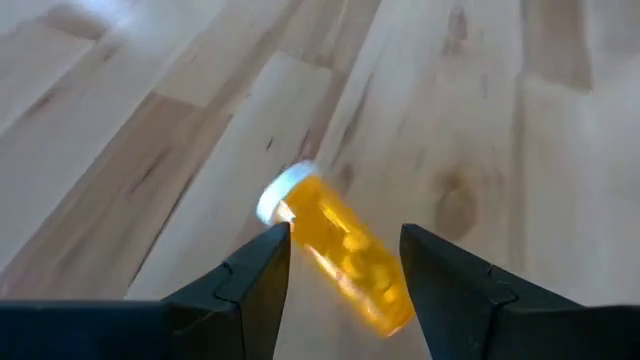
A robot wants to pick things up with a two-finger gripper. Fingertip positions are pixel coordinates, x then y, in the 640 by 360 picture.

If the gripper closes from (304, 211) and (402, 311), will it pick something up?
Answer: No

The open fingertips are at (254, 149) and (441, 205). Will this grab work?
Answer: No

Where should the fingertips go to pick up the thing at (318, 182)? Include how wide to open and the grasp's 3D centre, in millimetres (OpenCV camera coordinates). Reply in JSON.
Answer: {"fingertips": [[300, 295], [379, 211]], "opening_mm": 45, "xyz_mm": [8, 26, 123]}

